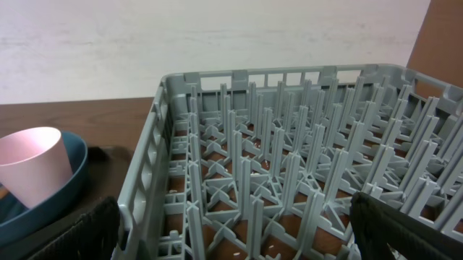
Prompt: Check whether the pink cup near x=36, y=172 sits less than 20 cm away from the jaw tips. Answer yes or no.
Response: no

